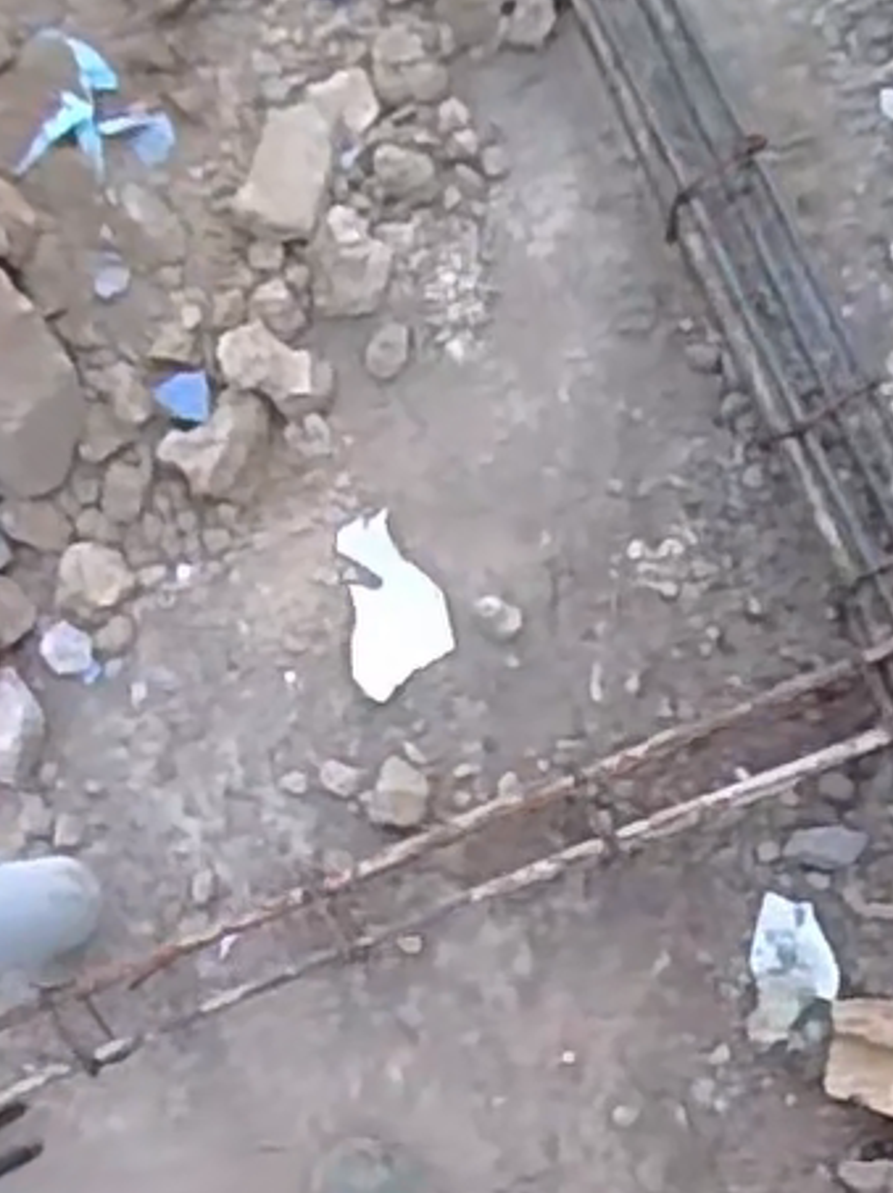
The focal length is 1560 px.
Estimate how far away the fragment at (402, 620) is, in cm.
125.5
